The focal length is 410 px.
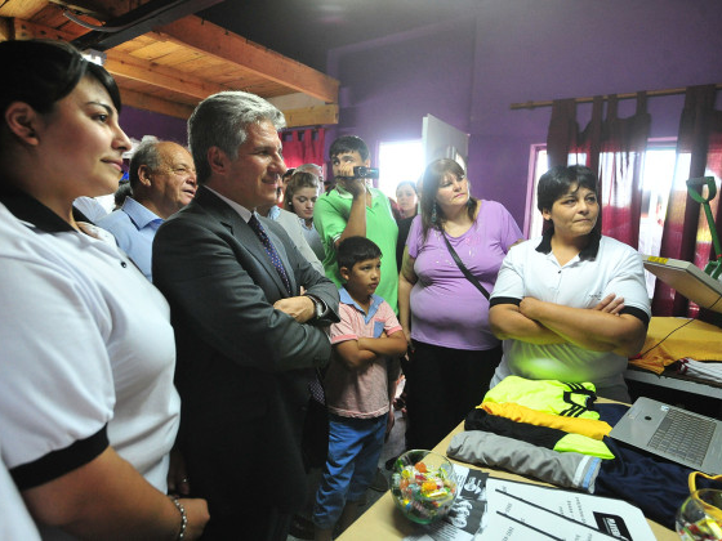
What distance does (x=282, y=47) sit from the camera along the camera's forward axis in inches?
202

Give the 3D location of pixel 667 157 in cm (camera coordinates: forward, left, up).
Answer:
(372, -274, 101)

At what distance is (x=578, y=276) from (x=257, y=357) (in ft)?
4.01

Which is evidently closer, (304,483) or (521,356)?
(304,483)

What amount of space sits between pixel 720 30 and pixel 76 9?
504 cm

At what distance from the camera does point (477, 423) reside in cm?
121

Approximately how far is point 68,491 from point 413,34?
5.45 metres

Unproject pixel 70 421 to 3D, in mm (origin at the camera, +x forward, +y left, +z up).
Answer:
(528, 385, -201)

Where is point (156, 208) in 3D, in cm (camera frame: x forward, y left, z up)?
(179, 91, 28)

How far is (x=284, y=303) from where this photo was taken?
110 centimetres

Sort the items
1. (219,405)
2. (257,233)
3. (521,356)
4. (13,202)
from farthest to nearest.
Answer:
(521,356)
(257,233)
(219,405)
(13,202)

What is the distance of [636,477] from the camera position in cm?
97

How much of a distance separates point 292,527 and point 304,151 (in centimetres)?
494

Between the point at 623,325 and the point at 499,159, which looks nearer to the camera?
the point at 623,325

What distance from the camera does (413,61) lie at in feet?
16.2

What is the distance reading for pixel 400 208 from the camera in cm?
441

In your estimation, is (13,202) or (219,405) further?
(219,405)

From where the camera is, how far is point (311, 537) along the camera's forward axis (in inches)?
75.8

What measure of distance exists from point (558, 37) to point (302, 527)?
4.61 meters

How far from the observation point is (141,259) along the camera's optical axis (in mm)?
1536

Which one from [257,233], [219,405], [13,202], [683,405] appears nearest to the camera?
[13,202]

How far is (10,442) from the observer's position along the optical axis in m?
0.49

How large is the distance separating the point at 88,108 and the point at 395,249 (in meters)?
1.92
